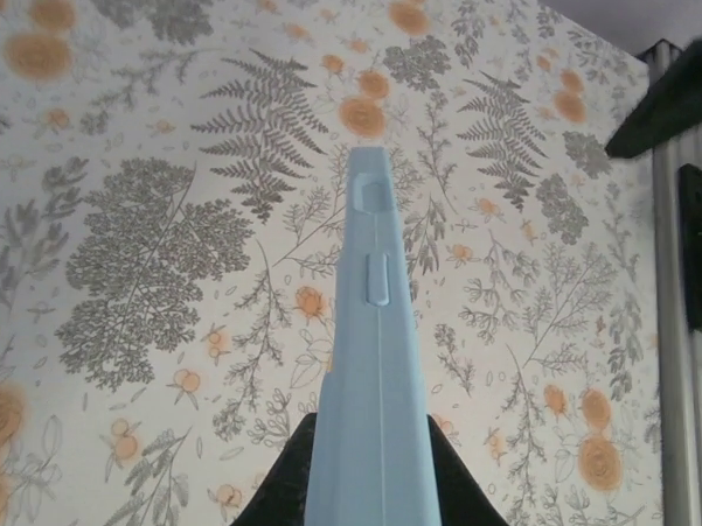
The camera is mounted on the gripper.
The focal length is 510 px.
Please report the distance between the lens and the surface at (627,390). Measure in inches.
16

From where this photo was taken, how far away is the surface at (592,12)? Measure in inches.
25

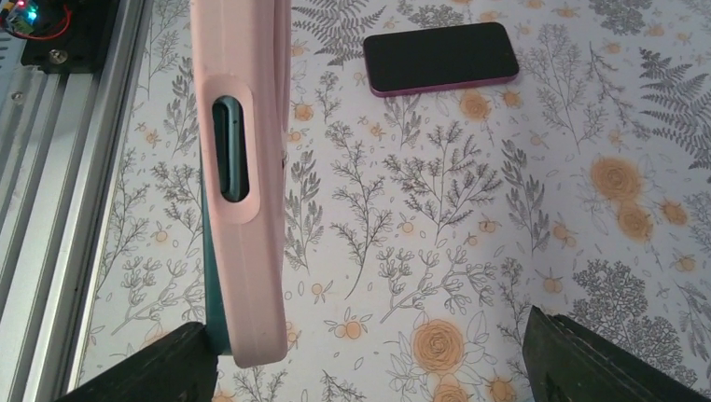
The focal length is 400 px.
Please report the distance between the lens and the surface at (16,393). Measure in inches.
12

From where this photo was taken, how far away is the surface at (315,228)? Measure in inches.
13

